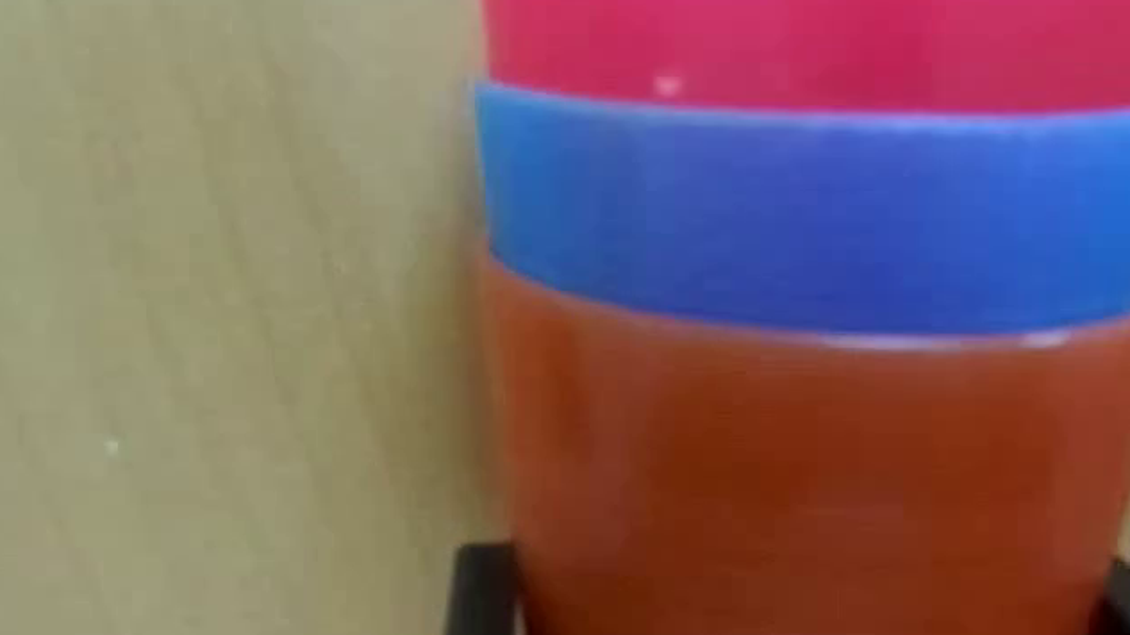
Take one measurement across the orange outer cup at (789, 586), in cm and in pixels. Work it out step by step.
Actual size ~ 6.2 cm
Edges: (522, 572), (1094, 602)
Size in pixels = sqrt((1094 - 522)**2 + (602 - 572)**2) = 573 px
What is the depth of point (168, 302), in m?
0.187
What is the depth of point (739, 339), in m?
0.118
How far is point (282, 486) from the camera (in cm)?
19.5
